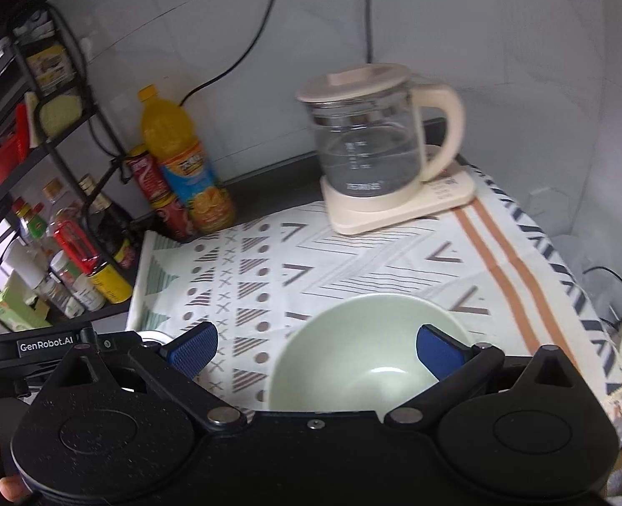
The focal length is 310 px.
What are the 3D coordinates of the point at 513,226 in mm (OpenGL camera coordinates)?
(267, 35, -346)

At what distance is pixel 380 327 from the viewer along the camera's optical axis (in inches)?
9.52

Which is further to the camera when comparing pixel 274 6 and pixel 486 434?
pixel 274 6

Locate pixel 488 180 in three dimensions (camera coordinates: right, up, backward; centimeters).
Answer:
(27.3, 11.2, -41.4)

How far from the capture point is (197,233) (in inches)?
21.35

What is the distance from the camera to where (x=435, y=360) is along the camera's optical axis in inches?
4.44

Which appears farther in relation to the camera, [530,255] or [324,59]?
[324,59]

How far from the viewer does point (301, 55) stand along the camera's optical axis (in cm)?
41.0

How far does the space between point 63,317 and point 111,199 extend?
27.0 cm

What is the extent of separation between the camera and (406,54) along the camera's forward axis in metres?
0.419

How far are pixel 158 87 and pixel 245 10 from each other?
7.27 inches

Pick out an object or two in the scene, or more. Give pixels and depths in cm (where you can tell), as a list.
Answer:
- glass kettle (369, 151)
- pale green bowl (361, 351): 25.3 cm
- white plate (153, 335)

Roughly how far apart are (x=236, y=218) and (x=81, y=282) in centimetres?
31.2

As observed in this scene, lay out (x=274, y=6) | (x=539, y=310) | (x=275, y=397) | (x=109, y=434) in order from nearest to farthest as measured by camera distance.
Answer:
(x=109, y=434) → (x=275, y=397) → (x=539, y=310) → (x=274, y=6)

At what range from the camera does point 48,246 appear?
41.2cm

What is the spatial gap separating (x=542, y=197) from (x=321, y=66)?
0.682 metres

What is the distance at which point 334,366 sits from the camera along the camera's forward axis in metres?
0.247

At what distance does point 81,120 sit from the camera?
35.7cm
